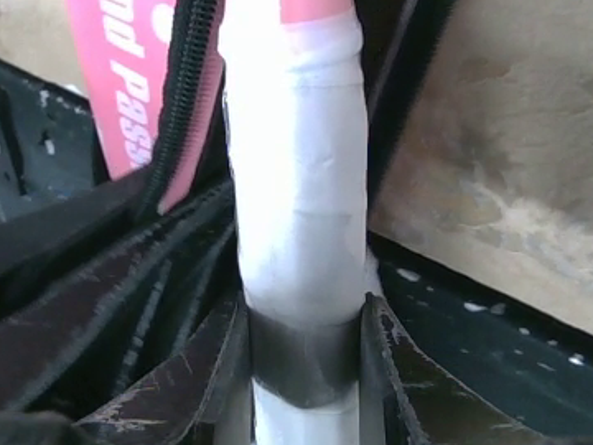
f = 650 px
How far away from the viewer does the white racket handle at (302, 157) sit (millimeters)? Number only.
111

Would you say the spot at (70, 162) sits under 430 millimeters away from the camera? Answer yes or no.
Yes.

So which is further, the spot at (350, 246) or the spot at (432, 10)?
spot at (432, 10)

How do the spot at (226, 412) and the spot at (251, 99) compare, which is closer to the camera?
spot at (226, 412)

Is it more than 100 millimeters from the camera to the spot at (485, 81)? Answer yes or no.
Yes.

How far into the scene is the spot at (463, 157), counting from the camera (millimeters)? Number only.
182

